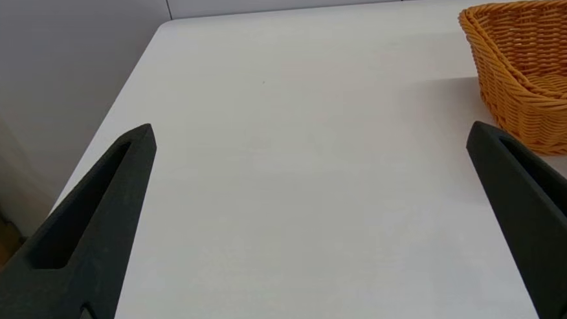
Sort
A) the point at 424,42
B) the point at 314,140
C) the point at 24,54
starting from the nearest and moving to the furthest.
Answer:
1. the point at 314,140
2. the point at 424,42
3. the point at 24,54

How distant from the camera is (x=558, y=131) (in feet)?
1.190

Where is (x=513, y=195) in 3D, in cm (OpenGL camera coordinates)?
(5.6, -0.9, -10.0)

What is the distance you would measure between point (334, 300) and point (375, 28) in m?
0.457

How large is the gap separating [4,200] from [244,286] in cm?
92.9

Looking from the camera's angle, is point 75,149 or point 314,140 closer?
point 314,140

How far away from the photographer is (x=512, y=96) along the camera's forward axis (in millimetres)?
357

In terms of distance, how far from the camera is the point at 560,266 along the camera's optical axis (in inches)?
3.24

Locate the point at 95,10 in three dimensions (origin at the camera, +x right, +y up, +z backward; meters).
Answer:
(-0.311, 0.247, -0.685)

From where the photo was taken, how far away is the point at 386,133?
1.461 ft

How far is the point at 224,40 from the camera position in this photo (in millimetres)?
635

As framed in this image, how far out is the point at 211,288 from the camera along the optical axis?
32.2 centimetres

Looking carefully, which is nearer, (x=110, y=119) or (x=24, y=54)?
(x=110, y=119)

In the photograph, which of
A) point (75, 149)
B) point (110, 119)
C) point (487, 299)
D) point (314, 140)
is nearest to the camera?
point (487, 299)

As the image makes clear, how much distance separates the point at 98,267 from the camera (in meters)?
0.081

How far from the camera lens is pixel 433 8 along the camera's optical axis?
2.202ft

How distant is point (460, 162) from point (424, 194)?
59mm

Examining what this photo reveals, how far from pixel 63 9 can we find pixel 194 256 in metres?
0.549

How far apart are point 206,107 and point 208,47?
0.518 feet

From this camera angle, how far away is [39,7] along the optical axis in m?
0.677

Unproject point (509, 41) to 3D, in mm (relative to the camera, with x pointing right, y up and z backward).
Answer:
(263, 138, -479)

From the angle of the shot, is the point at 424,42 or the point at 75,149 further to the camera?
the point at 75,149

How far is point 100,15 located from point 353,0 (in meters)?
0.425
